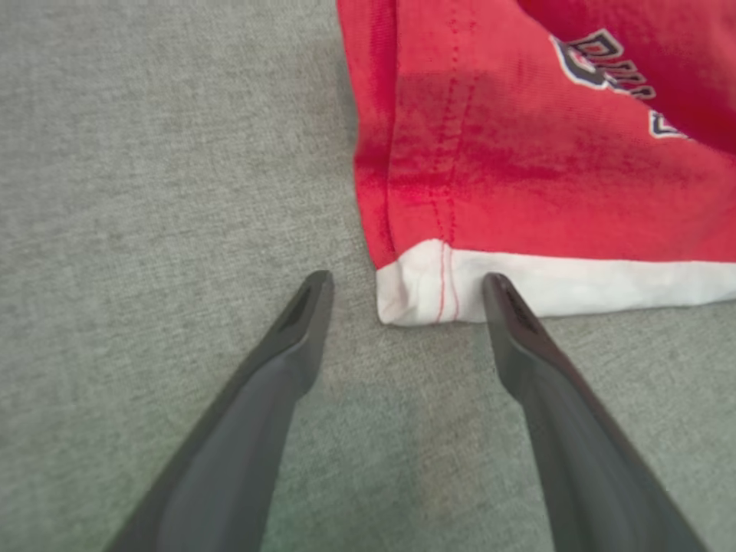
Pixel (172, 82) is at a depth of 10.8 centimetres.
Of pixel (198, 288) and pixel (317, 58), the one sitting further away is pixel (317, 58).
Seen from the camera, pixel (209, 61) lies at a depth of 11.2 centimetres.
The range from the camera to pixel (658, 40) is 9.5 centimetres.
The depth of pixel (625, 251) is 11.0 centimetres.
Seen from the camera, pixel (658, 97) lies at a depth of 10.4 centimetres.
